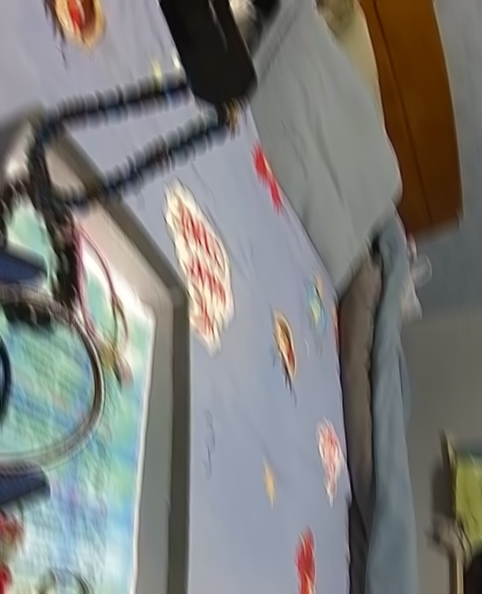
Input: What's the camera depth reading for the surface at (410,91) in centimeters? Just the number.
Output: 142.1
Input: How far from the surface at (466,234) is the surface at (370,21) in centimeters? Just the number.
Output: 109.2
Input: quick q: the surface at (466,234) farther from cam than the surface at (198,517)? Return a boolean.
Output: true
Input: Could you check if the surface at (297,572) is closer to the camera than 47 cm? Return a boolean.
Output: false
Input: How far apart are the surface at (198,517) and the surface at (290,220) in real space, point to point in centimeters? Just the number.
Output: 67.7
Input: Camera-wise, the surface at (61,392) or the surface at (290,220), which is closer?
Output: surface at (61,392)
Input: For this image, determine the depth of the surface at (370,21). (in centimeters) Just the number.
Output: 123.6
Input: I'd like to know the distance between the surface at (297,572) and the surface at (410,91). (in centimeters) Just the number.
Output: 136.8
